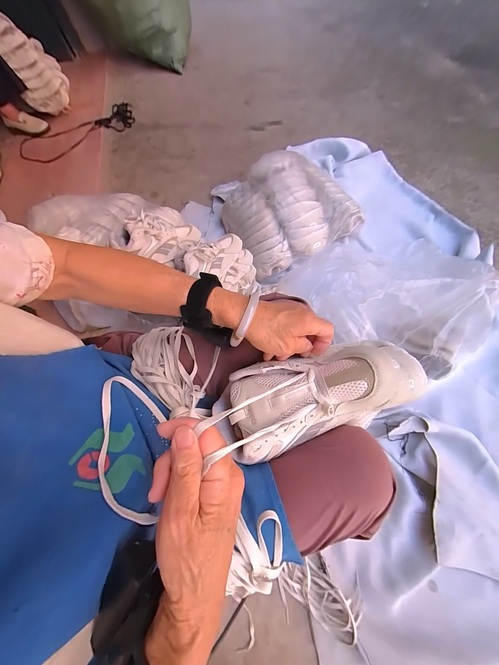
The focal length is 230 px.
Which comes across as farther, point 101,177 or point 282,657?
point 101,177

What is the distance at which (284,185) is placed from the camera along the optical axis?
0.73 meters

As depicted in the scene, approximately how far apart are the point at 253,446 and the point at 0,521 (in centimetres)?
19.8

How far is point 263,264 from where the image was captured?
77.2cm

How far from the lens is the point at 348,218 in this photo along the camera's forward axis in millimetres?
787

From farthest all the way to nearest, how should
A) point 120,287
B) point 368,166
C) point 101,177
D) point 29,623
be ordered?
point 101,177 → point 368,166 → point 120,287 → point 29,623

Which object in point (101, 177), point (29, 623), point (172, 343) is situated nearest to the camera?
point (29, 623)

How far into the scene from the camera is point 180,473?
0.17m

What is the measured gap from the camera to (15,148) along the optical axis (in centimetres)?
123.7

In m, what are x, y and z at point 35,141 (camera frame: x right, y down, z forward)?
(-1.195, -1.071, 1.237)

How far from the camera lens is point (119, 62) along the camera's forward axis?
5.316 feet

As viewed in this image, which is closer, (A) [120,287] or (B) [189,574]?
(B) [189,574]

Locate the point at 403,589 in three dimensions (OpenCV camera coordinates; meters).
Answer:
(0.349, 0.583, 0.541)

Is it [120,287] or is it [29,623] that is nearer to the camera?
[29,623]

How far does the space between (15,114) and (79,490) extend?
6.712 ft

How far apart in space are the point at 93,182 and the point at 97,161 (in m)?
0.11

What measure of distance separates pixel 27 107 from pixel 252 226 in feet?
5.21

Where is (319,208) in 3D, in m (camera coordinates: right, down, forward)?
(0.240, -0.426, 0.767)

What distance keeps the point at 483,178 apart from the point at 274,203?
1086mm

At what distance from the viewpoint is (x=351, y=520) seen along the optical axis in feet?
0.83

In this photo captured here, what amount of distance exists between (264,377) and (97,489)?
19.3 cm

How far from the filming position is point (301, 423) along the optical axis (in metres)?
0.26

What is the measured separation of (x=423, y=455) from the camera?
0.61 m
